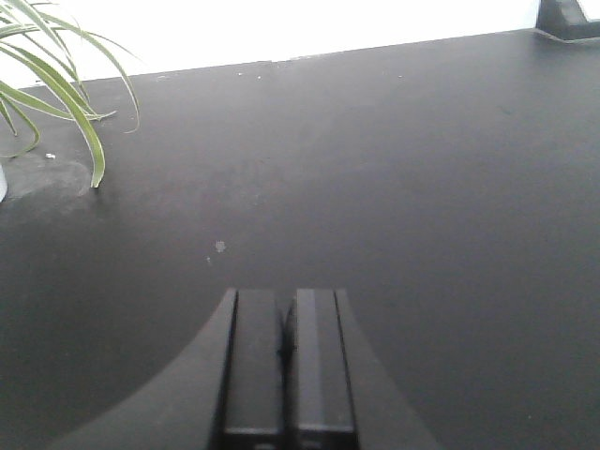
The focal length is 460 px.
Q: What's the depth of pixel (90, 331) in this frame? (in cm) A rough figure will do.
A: About 31 centimetres from the camera.
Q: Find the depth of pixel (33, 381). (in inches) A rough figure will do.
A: 11 inches or so.
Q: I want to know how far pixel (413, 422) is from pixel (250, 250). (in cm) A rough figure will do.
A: 30 centimetres
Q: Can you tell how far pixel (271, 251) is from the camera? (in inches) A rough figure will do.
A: 14 inches.
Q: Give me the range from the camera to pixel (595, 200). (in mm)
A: Close to 372 millimetres.
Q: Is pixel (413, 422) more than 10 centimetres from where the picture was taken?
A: no
